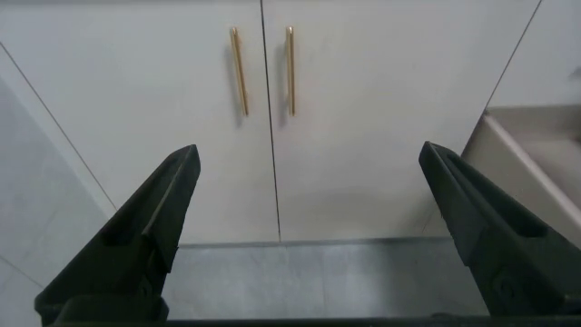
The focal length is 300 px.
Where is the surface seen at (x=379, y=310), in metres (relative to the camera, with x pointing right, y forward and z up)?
(0.259, 0.839, -0.410)

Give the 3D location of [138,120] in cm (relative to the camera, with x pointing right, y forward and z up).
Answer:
(-27.6, 54.0, 8.5)

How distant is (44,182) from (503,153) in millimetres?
867

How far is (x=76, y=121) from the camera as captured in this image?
1.749 feet

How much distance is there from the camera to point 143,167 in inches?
24.52

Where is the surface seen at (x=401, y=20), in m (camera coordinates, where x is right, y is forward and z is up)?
(0.168, 0.439, 0.218)

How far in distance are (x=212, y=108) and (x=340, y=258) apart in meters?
0.66

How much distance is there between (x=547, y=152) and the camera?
0.73 metres

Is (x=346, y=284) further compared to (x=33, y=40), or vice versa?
(x=346, y=284)

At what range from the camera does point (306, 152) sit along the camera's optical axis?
2.044 ft

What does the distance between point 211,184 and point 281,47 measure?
1.162 ft

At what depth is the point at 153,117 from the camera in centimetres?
53.7

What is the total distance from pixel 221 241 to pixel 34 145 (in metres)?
0.49

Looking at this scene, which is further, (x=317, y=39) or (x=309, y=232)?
(x=309, y=232)

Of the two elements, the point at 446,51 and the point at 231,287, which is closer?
the point at 446,51

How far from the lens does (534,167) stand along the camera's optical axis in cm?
48.7

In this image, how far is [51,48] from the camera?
44.1cm

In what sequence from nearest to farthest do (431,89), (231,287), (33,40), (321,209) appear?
1. (33,40)
2. (431,89)
3. (321,209)
4. (231,287)

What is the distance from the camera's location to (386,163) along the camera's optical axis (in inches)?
25.85

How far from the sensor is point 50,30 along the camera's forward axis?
423 mm

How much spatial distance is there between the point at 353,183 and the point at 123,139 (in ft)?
1.64

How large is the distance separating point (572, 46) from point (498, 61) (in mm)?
115

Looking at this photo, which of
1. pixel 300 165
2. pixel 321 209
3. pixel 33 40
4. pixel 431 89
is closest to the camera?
pixel 33 40
